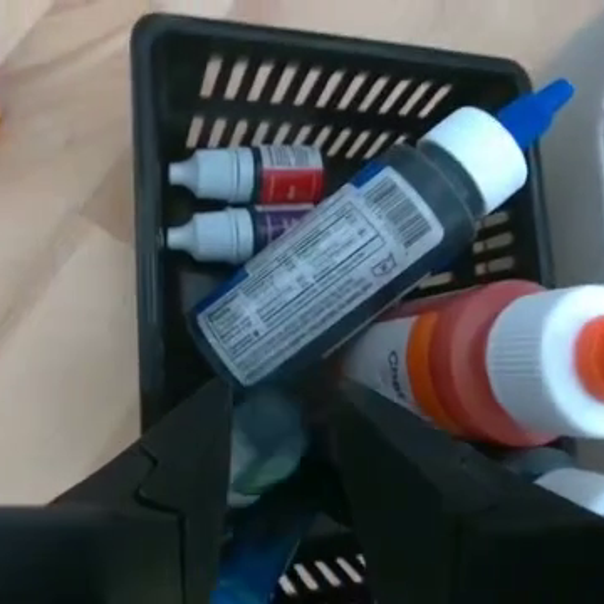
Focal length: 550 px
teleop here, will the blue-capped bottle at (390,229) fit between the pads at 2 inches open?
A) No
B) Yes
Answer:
B)
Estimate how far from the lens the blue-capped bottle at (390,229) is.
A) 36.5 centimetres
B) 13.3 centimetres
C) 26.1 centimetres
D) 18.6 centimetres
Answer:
B)
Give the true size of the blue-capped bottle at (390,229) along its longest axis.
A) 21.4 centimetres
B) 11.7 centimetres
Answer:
B)
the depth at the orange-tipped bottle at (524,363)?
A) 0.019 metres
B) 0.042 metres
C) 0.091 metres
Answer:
C)
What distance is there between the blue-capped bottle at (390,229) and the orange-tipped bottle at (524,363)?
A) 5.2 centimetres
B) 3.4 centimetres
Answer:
A)
